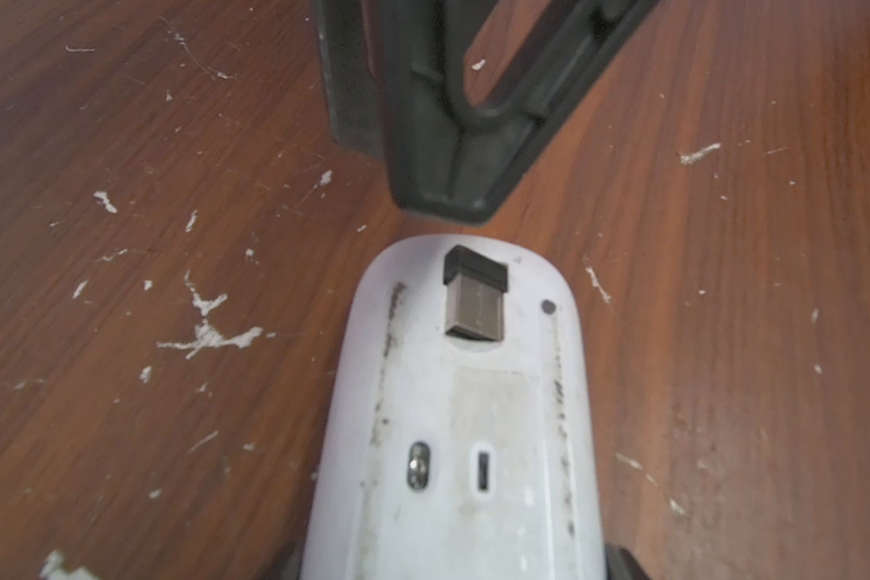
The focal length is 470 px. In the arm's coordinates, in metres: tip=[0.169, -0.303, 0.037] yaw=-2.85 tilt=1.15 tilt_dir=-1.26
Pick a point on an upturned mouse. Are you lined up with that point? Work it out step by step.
Upturned mouse: pixel (457, 487)
Spot straight below the gripper: (452, 551)
Offset right in the image ~ 0.001 m
Offset up in the image ~ 0.008 m
Image right, in the arm's axes = (cos(yaw), sin(yaw)) = (cos(-2.85), sin(-2.85)) = (-0.958, -0.287)
Image up, in the arm's axes = (-sin(yaw), cos(yaw)) = (0.287, -0.958)
Move = offset right * image right + offset up * image up = 0.001 * (-0.958, -0.287) + 0.008 * (0.287, -0.958) = (0.001, -0.008) m
Target = tip + move = (0.169, -0.303) + (0.001, -0.008) = (0.170, -0.311) m
Length of the move = sqrt(0.001**2 + (-0.008)**2) = 0.008 m
Lined up (within 0.02 m)? 0.008 < 0.02, so yes
